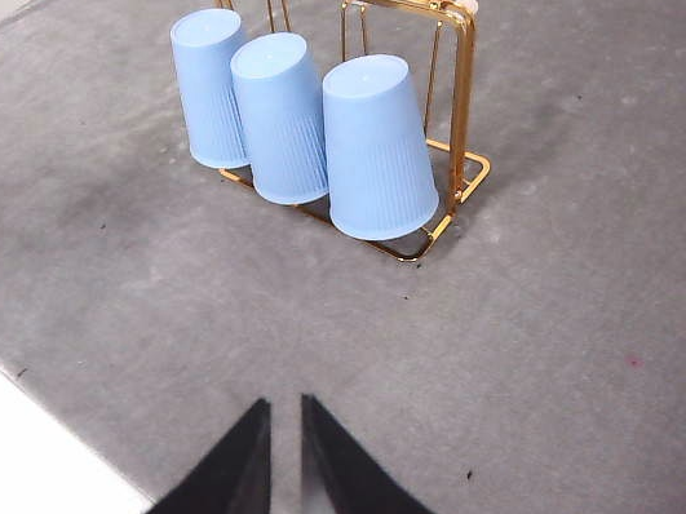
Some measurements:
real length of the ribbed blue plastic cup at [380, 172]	12.4 centimeters
